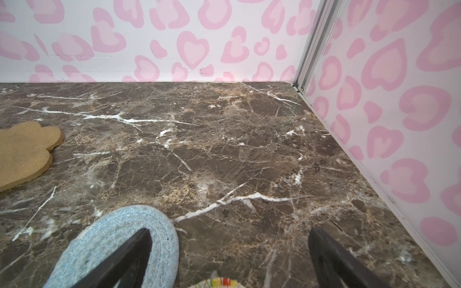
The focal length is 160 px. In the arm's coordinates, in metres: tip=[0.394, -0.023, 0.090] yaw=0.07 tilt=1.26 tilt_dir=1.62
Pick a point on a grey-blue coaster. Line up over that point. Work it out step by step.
Grey-blue coaster: pixel (100, 237)
Spot straight below the gripper: (222, 267)
Offset right in the picture ≈ -0.120 m
Offset up in the picture ≈ 0.021 m
Picture right, in the arm's axes = (cos(yaw), sin(yaw)) = (cos(0.07), sin(0.07)) = (0.998, 0.070)
Picture up, in the arm's axes = (-sin(yaw), cos(yaw)) = (-0.070, 0.998)
Move = offset right × picture right + offset up × picture up = -0.120 × (0.998, 0.070) + 0.021 × (-0.070, 0.998) = (-0.121, 0.013) m
Target = tip + move = (0.394, -0.023) + (-0.121, 0.013) = (0.273, -0.010) m
Length of the move = √((-0.121)² + 0.013²) = 0.122 m
Lined up to begin with (within 0.02 m)? 0.122 ≥ 0.02, so no
